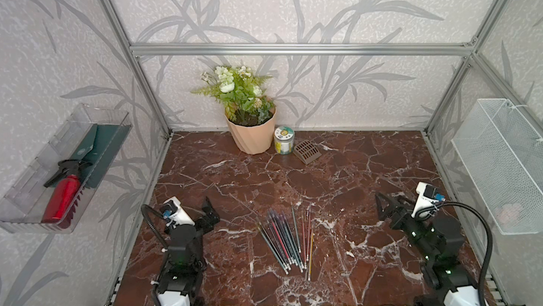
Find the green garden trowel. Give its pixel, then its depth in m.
(100, 146), 0.751 m
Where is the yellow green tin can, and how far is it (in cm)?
(284, 136), 109.6 cm
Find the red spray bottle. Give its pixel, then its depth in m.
(59, 211), 0.571 m
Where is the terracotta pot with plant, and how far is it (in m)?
(250, 115), 1.062 m
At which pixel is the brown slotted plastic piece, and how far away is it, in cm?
(305, 151), 112.9 cm
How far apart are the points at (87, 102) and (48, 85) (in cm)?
13.7
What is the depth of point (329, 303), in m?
0.792
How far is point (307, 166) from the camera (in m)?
1.106
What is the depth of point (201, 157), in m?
1.139
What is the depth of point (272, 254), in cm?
88.0
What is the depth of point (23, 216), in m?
0.602
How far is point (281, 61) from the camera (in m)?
1.024
